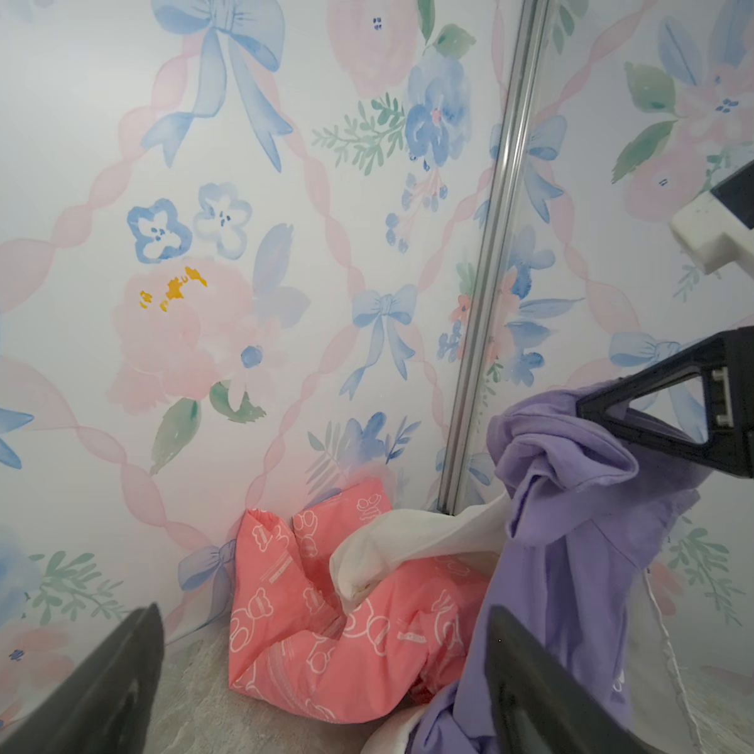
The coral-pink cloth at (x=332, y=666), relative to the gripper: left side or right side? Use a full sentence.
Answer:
In the photo, the coral-pink cloth at (x=332, y=666) is found to the right of the gripper.
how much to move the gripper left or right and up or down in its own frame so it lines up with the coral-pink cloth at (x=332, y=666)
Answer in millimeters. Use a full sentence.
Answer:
The in-plane displacement from the gripper axis to the coral-pink cloth at (x=332, y=666) amounts to 12 mm right and 274 mm down.
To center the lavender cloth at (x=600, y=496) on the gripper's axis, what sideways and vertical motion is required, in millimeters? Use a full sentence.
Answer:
The sideways and vertical offset from the gripper's axis to the lavender cloth at (x=600, y=496) is 160 mm right and 70 mm down.
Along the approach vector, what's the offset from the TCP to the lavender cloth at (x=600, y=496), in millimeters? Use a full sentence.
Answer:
Measured along the approach axis, the fingertips are short of the lavender cloth at (x=600, y=496) by 123 mm.
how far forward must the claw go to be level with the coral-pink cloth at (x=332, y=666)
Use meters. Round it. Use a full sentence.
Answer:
The along-axis distance from the fingertips to the coral-pink cloth at (x=332, y=666) works out to 0.16 m.
